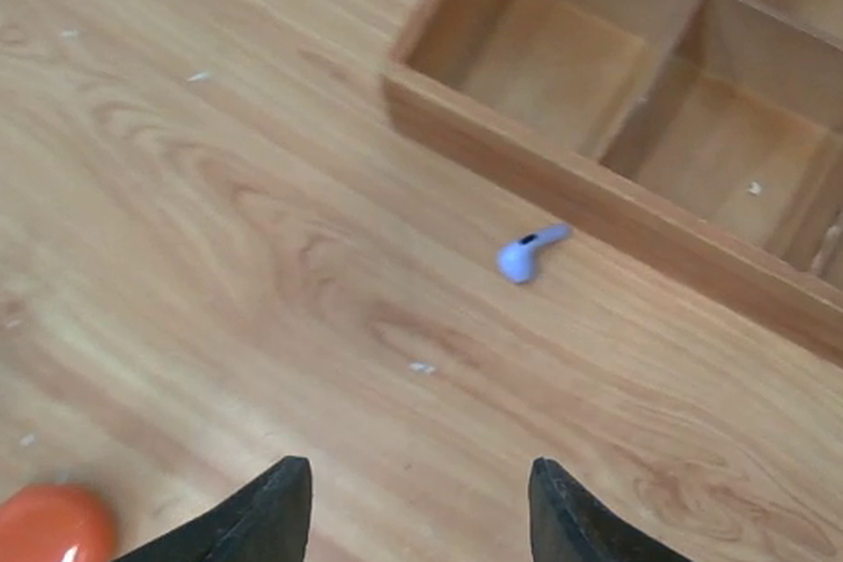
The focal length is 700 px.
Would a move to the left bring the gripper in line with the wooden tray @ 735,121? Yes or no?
no
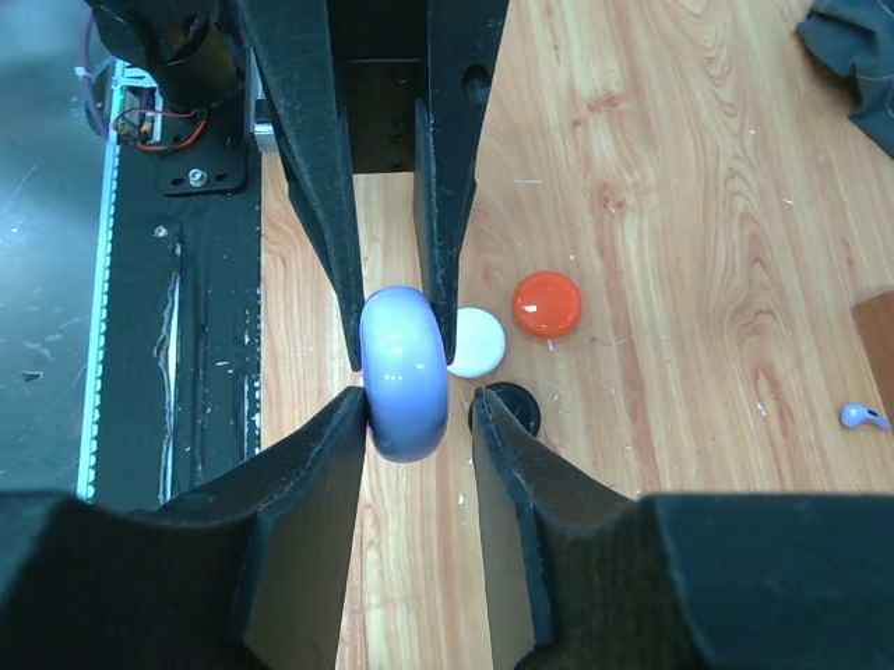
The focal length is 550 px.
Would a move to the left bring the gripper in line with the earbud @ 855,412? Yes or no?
no
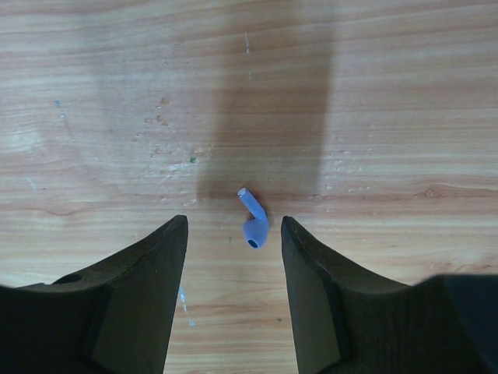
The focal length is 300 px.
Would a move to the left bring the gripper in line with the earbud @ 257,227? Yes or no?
no
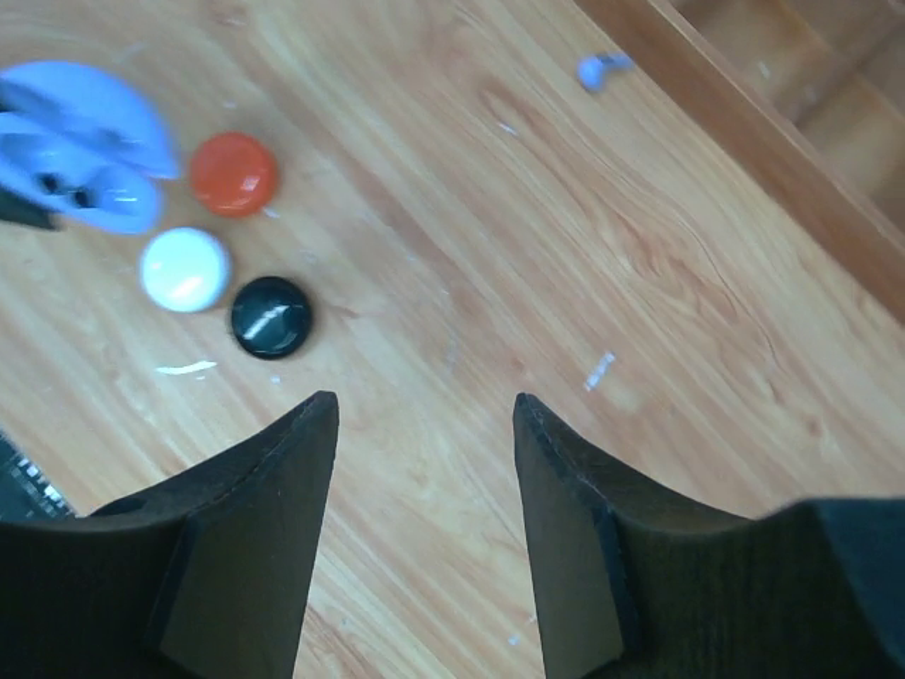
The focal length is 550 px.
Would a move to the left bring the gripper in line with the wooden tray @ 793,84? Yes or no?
no
